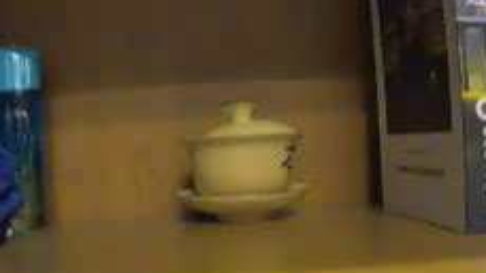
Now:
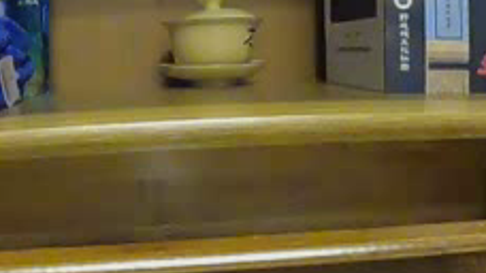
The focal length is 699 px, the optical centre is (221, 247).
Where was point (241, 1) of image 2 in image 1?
[277, 108]
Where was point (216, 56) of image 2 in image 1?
[246, 184]
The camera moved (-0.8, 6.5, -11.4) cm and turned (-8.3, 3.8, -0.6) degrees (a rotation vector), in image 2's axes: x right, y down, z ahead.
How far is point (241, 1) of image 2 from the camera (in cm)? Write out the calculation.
Same point in image 1: (277, 108)
Lens distortion: too large to triangulate
Estimated depth ≈ 64.6 cm
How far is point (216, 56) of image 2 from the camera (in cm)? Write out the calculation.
Same point in image 1: (246, 184)
Lens distortion: too large to triangulate
Estimated depth ≈ 56.2 cm
